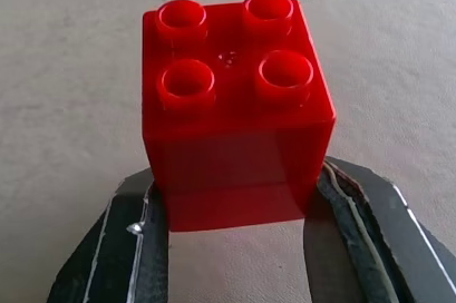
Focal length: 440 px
The red cube seen at <240, 111> has a width of 3.2 cm.
The camera is separated from the red cube seen at <240, 111> by 7.4 cm.
In real life, the red cube seen at <240, 111> is about 4.5 cm long.
